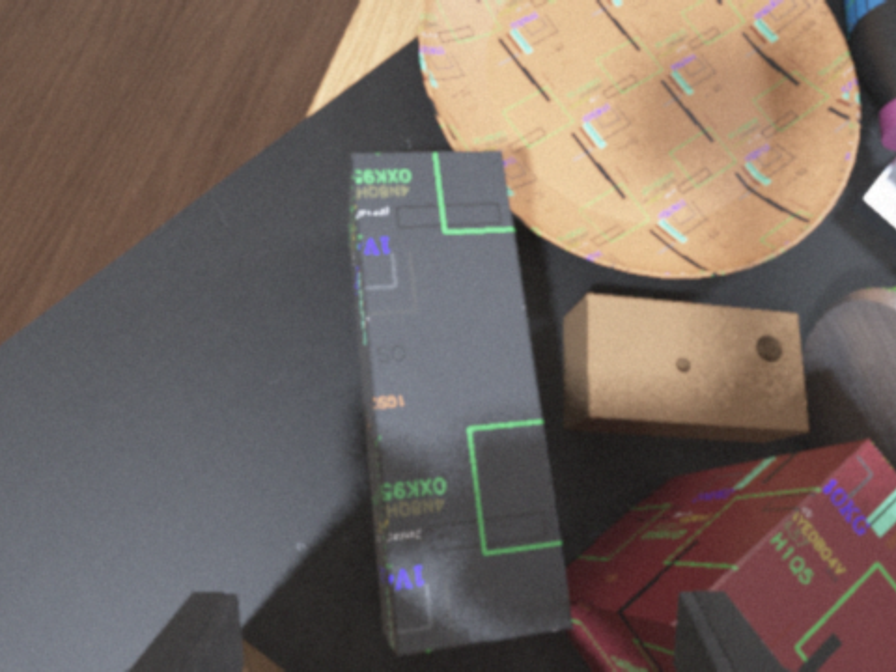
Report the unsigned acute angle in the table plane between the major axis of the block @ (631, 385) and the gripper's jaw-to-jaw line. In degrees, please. About 2°
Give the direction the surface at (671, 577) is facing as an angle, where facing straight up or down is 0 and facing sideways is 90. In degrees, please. About 90°
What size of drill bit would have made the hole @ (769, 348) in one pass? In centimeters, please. About 1.1 cm
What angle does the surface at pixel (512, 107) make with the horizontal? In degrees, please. About 0°
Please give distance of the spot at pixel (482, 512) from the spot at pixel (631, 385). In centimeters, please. About 8.5 cm
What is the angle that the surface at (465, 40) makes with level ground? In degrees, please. About 25°
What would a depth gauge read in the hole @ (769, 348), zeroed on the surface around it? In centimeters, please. About 1.0 cm
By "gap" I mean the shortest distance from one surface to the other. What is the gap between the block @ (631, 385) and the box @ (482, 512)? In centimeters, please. About 2.7 cm
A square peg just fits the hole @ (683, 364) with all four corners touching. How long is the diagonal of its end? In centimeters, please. About 0.6 cm
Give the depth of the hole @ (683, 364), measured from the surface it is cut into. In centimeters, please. About 0.6 cm
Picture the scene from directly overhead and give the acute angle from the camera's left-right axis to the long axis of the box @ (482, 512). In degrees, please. About 83°
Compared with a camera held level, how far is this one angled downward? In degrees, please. About 72°
